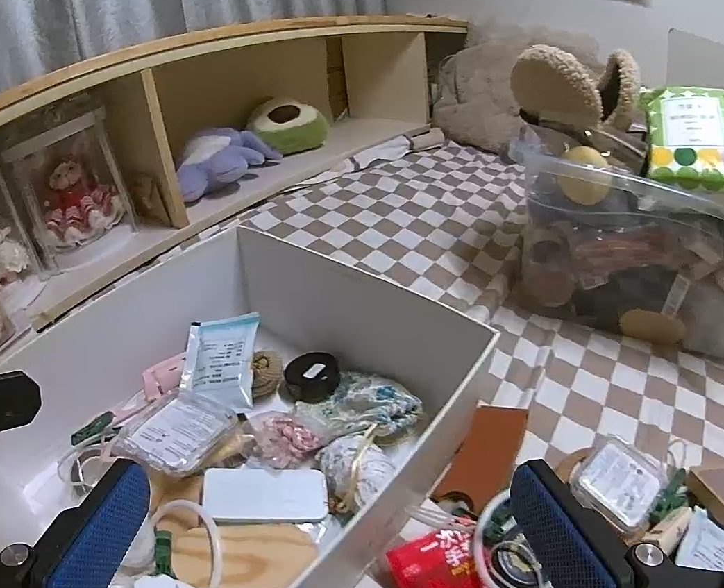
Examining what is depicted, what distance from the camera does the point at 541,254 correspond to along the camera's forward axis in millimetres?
462

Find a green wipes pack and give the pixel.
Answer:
(688, 134)

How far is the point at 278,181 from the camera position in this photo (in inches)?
28.55

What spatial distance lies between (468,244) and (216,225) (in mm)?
379

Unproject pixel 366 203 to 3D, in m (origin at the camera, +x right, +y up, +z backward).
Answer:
(0.008, 0.149, -0.697)

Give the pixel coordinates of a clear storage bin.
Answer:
[654,272]

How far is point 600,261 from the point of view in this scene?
0.420 metres

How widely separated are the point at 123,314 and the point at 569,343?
45.0 cm

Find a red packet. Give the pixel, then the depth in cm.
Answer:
(436, 569), 22.6 cm

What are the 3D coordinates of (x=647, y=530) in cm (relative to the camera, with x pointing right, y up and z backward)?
(22.8, -17.3, -24.0)

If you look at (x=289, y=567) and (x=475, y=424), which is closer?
(x=289, y=567)

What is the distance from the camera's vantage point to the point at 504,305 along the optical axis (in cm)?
49.8

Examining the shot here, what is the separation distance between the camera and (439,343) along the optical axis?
306 millimetres

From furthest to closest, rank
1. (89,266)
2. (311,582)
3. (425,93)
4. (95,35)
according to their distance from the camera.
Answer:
(425,93) → (95,35) → (89,266) → (311,582)

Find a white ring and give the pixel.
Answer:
(498, 545)

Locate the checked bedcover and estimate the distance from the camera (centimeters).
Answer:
(397, 250), 58.5 centimeters

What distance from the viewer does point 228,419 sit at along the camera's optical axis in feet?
0.969

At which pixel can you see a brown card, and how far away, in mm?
[487, 444], 311 mm

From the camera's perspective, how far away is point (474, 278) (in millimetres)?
537

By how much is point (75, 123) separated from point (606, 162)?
2.104 ft

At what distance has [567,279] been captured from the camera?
45.6cm

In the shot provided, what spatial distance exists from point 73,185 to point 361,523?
2.119 feet

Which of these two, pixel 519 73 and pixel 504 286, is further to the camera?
pixel 504 286
